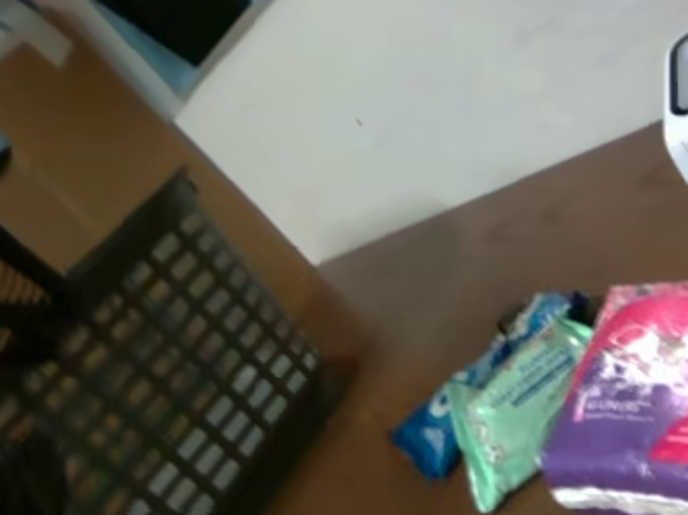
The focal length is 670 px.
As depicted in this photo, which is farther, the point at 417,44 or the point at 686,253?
the point at 417,44

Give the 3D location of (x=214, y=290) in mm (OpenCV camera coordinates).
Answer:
(-114, 29, 608)

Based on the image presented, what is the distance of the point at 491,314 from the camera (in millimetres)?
581

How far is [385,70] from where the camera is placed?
2.502ft

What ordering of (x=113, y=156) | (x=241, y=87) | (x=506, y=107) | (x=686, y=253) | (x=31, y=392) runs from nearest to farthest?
(x=686, y=253), (x=31, y=392), (x=506, y=107), (x=241, y=87), (x=113, y=156)

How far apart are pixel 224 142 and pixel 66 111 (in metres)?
0.251

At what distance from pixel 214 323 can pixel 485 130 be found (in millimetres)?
366

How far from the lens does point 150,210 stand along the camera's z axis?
1.892 feet

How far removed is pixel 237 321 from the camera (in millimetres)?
619

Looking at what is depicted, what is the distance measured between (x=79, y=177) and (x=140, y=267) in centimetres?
55.1

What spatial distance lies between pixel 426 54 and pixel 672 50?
11.34 inches

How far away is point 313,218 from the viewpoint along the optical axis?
1060 mm

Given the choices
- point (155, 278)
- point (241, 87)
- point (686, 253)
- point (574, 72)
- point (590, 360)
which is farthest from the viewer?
point (241, 87)

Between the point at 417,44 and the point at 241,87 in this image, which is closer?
the point at 417,44

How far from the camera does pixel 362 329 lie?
778mm

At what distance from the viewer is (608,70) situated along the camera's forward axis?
0.605 metres

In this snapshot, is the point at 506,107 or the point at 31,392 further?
the point at 506,107

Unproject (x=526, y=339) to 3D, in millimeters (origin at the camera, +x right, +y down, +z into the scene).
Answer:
(125, 55, 449)

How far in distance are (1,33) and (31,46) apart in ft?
0.146

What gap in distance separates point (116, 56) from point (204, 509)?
80.5 cm

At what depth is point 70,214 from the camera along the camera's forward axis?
1028 mm

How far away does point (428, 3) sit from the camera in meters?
0.667

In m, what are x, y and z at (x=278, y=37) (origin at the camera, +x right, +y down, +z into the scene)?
(-0.081, -0.278, 0.832)
